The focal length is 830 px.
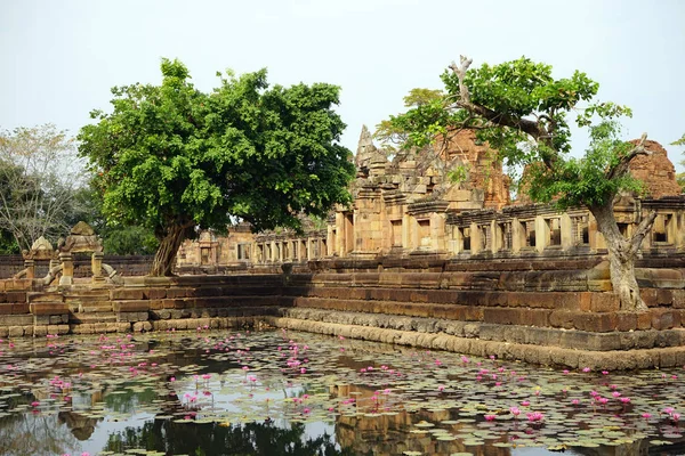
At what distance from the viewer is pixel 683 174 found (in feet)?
149

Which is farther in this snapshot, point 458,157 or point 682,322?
point 458,157

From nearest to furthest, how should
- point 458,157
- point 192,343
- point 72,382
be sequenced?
point 72,382
point 192,343
point 458,157

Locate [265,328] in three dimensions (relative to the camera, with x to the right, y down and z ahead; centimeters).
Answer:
(-182, 238, 1961)

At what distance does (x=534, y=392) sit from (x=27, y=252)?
2694 centimetres

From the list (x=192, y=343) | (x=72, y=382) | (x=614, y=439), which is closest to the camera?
(x=614, y=439)

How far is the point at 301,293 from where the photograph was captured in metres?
20.6

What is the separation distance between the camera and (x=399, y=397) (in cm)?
902

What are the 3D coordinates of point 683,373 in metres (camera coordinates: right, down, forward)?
(4.14, 1.77, 10.12)

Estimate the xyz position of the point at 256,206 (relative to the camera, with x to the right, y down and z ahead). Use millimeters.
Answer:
(-2072, -508, 20016)

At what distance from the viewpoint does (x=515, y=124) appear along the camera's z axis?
41.2 feet

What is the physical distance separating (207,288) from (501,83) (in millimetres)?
11267

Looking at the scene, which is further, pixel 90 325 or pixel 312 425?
pixel 90 325

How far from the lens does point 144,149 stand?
63.5 feet

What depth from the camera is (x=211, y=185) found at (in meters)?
19.4

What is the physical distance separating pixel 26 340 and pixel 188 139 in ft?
19.7

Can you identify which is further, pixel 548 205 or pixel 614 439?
pixel 548 205

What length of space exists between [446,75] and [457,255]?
27.3 feet

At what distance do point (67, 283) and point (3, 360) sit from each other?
910 cm

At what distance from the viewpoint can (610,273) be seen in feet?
36.8

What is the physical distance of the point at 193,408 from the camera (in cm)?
867

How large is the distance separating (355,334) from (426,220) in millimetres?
6954

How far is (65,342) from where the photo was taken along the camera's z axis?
16.5 meters
